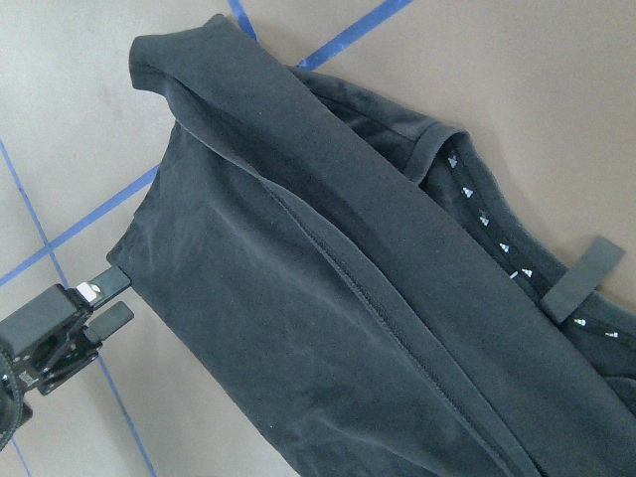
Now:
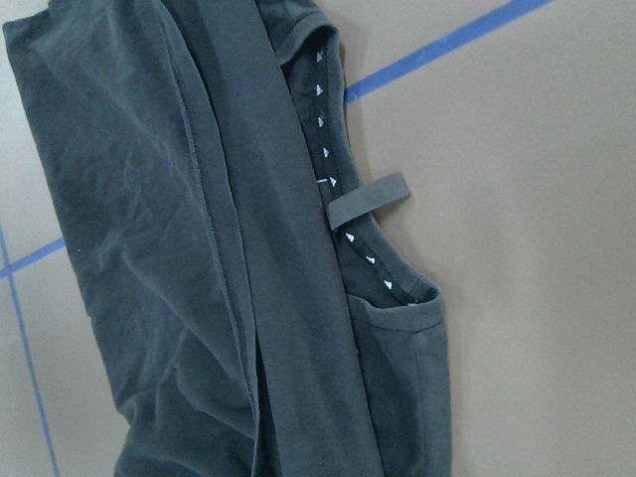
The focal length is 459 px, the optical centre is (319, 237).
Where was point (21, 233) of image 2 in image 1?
[53, 212]
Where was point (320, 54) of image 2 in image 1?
moved
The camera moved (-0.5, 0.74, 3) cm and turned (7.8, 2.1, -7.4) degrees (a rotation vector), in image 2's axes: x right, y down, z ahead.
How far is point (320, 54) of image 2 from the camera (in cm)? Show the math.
In image 1: it moved, so can't triangulate
Depth ≈ 29.3 cm
